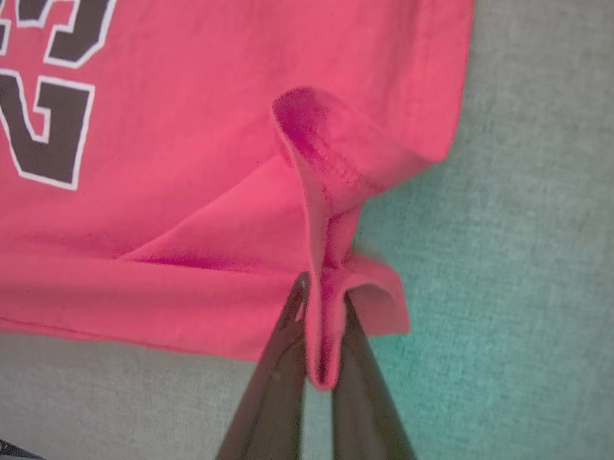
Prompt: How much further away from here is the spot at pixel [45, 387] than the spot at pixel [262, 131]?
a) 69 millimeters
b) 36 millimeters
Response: b

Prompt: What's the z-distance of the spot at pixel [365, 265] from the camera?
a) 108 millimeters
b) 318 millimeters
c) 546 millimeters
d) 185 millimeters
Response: a

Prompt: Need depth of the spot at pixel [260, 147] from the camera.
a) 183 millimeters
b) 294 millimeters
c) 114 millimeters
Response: c

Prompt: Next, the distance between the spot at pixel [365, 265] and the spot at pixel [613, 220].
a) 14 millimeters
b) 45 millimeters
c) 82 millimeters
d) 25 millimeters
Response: c

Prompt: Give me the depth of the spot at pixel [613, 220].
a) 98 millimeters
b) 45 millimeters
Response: a

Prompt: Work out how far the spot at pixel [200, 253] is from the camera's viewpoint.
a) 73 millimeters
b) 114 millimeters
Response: b

